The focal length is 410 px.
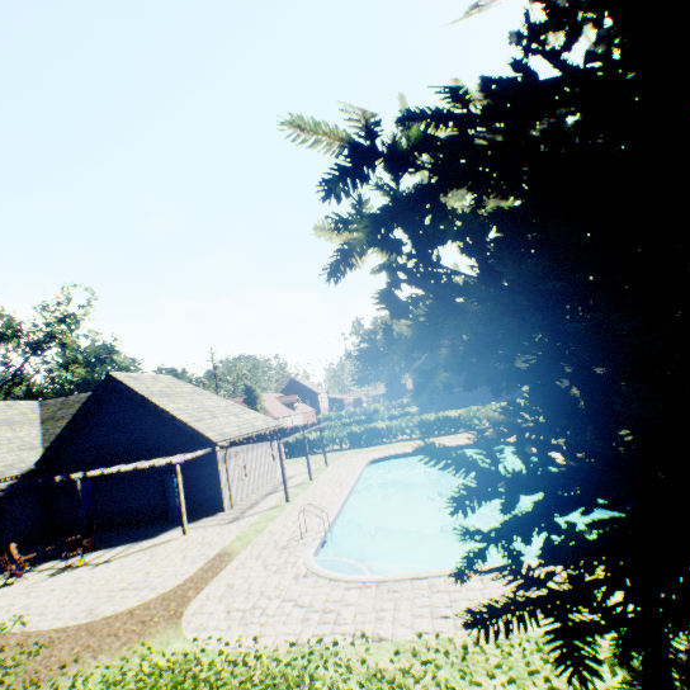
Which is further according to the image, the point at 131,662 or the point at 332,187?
the point at 131,662

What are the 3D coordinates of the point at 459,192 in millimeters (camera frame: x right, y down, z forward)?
(1724, -2285, 6262)

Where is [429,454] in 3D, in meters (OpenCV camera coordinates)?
(0.61, 0.80, 2.93)

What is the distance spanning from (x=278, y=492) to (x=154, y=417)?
7.71m

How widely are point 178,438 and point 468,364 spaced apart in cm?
1851

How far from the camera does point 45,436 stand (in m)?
23.5

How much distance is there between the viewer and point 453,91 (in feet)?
11.0

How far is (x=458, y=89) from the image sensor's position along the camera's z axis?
11.0ft

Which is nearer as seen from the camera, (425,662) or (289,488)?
(425,662)

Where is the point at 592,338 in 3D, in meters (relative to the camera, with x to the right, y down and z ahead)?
(1.85, -0.05, 3.08)

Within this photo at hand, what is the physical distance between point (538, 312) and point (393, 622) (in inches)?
288

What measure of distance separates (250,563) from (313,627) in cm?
473

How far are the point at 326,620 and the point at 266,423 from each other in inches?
794

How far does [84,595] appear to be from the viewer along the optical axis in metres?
11.6

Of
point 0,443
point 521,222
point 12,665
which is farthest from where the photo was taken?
point 0,443

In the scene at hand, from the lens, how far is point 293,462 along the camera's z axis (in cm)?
3361

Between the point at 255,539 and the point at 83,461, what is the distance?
12552mm

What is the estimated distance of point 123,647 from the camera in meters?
8.31

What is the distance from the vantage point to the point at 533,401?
3678 mm

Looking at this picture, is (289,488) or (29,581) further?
(289,488)

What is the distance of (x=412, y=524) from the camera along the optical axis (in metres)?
21.0

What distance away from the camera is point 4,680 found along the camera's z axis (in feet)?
25.2

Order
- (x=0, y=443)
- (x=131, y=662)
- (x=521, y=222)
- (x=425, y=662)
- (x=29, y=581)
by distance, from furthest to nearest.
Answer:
(x=0, y=443), (x=29, y=581), (x=131, y=662), (x=425, y=662), (x=521, y=222)
